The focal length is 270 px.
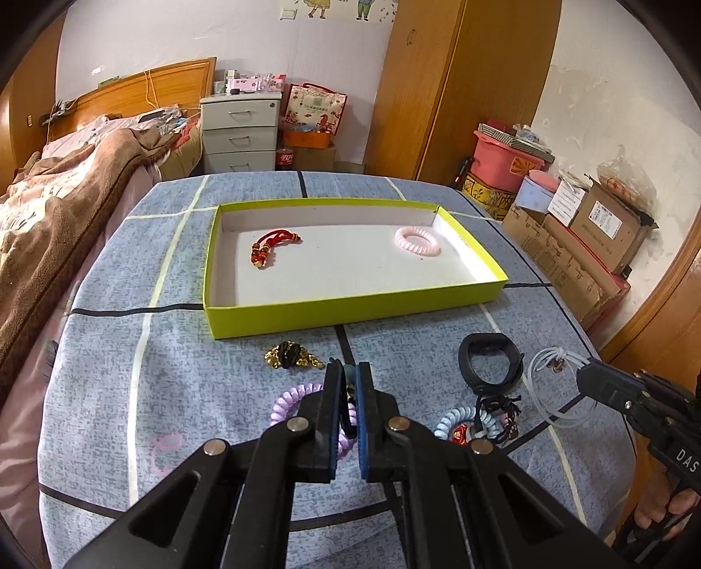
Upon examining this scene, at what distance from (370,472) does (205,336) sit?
0.160 m

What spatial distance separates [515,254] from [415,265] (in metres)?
0.204

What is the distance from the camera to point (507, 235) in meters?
0.394

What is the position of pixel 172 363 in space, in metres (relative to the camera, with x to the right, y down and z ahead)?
(-0.122, 0.043, 0.158)

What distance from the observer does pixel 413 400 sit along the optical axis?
0.570 ft

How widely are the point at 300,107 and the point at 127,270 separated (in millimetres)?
1523

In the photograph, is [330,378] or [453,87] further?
[453,87]

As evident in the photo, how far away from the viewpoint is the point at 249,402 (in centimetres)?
15.5

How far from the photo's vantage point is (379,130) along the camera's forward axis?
4.593ft

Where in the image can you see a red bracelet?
(266, 245)

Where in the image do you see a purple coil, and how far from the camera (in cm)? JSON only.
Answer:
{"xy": [285, 401], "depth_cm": 15.7}

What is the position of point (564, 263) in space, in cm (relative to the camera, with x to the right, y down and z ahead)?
(59.0, -10.4, 54.7)

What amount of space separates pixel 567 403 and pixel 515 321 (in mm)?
108

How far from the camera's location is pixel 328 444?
7.3 centimetres

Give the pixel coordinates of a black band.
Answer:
(489, 359)

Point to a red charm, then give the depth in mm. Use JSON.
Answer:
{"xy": [459, 435], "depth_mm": 152}

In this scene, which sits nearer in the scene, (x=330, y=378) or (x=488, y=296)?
(x=330, y=378)

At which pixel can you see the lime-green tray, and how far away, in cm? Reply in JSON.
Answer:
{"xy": [351, 309], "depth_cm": 19.5}

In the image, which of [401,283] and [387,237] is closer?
[401,283]

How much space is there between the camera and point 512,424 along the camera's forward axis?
0.155m

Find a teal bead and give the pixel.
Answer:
(349, 373)

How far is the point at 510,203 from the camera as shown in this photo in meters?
1.000

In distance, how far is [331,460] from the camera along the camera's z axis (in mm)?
68
